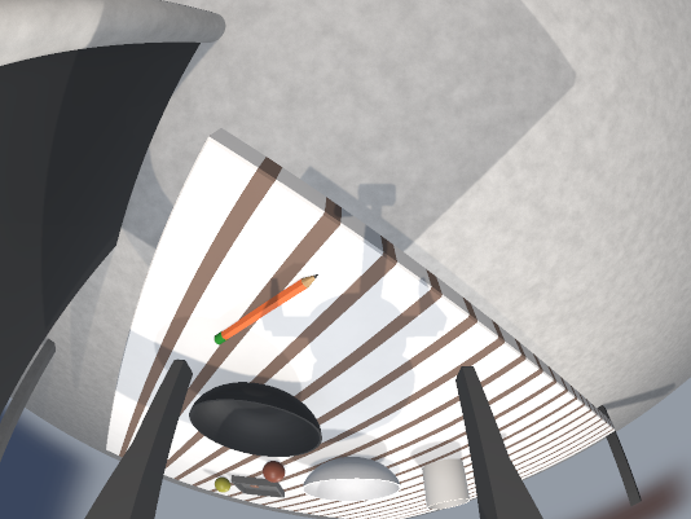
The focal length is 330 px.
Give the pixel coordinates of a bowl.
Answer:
[256,419]

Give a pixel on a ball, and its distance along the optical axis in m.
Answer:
(273, 471), 0.485 m

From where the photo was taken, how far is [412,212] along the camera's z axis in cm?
103.6

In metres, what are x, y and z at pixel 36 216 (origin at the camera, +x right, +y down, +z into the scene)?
(-0.609, -0.095, 0.433)

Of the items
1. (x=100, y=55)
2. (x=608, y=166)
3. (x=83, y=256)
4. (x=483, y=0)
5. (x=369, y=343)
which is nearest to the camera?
(x=369, y=343)

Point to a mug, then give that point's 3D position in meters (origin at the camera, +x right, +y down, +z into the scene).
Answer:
(445, 484), at (0.188, 0.417, 0.483)

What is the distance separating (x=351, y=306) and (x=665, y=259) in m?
1.893

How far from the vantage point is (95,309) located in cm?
130.4

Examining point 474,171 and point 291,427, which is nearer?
point 291,427

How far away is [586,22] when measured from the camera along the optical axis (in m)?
0.619

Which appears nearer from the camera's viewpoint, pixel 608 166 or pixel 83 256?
pixel 83 256

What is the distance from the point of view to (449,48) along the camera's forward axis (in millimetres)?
734

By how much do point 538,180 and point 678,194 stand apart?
0.885 meters

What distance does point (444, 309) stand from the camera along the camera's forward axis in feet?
0.941

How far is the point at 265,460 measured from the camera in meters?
0.517

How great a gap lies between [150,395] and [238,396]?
8.40 inches

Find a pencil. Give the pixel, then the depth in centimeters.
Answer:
[265,308], 27.1 centimeters

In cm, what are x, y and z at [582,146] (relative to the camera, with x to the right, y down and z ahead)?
(81.2, -40.0, 86.5)

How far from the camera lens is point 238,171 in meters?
0.211

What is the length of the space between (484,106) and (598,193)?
0.600 m

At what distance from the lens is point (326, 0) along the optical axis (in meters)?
0.664
